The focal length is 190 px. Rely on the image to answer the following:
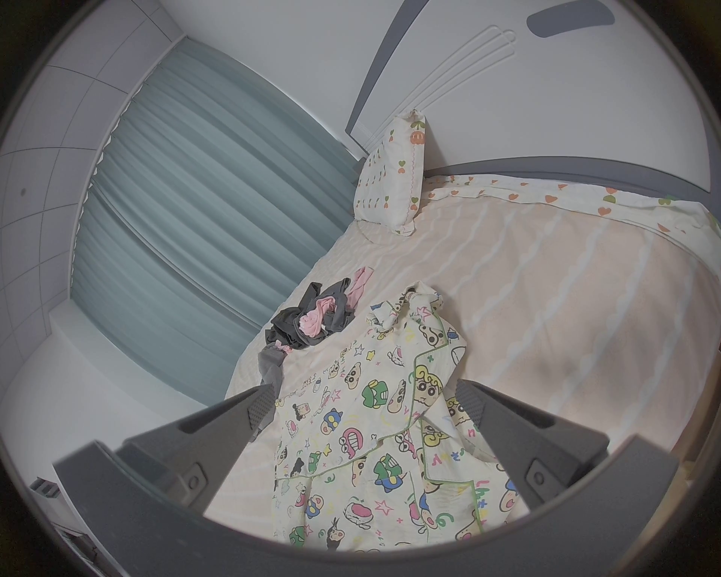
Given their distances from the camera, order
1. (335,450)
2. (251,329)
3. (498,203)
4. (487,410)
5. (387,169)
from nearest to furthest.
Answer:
1. (487,410)
2. (335,450)
3. (498,203)
4. (387,169)
5. (251,329)

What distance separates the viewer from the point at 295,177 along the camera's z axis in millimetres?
1341

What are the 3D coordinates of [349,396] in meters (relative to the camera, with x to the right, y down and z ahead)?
(-0.020, 0.205, 0.344)

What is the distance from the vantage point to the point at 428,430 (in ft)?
0.652

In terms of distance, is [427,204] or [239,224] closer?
[427,204]

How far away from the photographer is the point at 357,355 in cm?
40.6

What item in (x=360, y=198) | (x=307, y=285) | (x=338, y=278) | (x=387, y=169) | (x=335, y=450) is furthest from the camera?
(x=307, y=285)

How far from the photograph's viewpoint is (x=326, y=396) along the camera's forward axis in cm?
39.0

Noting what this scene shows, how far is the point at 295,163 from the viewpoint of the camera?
4.271 feet

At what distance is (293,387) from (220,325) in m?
1.561

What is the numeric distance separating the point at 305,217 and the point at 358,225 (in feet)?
2.015

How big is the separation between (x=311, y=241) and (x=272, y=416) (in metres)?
1.315

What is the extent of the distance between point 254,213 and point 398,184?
1.251 meters

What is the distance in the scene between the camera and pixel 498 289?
25.4 cm

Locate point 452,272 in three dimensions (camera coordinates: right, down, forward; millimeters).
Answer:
(179, -32, 355)

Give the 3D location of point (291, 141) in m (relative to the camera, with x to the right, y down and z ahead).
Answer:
(-0.523, -1.134, 1.223)

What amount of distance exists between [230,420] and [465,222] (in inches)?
19.30

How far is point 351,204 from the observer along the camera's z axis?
5.047 feet

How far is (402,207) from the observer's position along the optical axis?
0.596 meters

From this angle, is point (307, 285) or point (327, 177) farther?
point (327, 177)

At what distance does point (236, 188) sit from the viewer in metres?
1.239

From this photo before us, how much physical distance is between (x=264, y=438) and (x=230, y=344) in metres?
1.627

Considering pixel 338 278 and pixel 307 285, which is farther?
pixel 307 285
